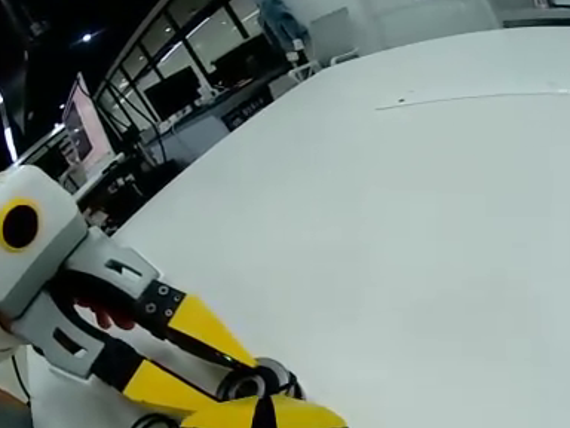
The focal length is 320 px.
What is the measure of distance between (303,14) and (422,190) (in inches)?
94.68

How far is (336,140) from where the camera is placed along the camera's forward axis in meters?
0.393

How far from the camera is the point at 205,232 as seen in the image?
0.348 metres

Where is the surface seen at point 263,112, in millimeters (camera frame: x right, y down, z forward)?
(-53, -274, 814)

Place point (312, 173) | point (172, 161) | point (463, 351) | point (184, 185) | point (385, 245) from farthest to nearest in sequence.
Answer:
1. point (172, 161)
2. point (184, 185)
3. point (312, 173)
4. point (385, 245)
5. point (463, 351)

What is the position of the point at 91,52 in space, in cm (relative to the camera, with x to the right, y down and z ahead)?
(-274.6, -249.3, 355.9)

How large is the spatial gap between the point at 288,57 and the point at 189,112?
968 millimetres

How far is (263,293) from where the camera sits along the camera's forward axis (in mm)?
213

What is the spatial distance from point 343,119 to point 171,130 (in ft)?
7.345

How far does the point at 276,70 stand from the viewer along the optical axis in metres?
2.297

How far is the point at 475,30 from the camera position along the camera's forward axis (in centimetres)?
76.2

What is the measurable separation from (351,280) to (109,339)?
14.0cm

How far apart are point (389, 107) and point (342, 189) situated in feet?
0.667

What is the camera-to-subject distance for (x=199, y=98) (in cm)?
262.0

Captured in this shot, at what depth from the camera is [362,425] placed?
108 mm

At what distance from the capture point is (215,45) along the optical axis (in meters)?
3.616

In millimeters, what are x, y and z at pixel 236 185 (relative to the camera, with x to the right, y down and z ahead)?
(-65, -40, 427)

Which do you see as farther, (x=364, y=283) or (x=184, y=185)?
(x=184, y=185)

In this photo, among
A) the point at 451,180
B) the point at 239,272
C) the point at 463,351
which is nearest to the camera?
the point at 463,351

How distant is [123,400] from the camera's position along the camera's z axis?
6.98 inches

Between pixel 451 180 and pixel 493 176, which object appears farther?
pixel 451 180

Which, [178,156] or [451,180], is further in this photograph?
[178,156]
